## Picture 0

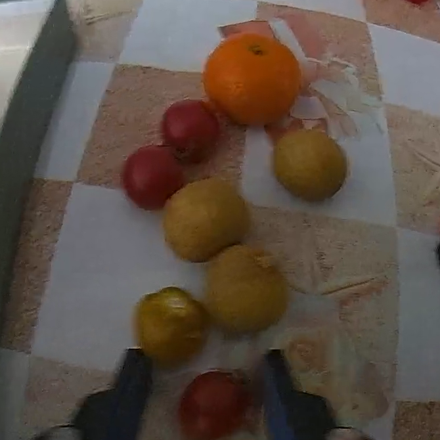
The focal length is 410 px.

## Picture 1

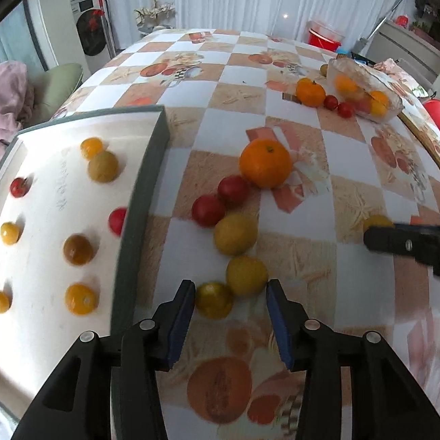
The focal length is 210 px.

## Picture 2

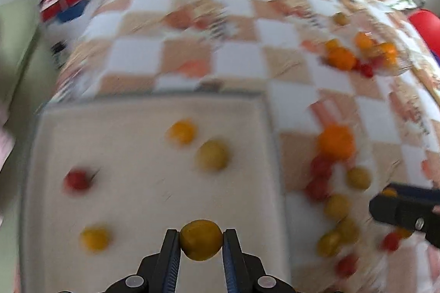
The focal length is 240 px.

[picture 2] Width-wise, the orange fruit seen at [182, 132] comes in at 23mm.
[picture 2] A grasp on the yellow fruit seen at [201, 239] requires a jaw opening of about 22mm.
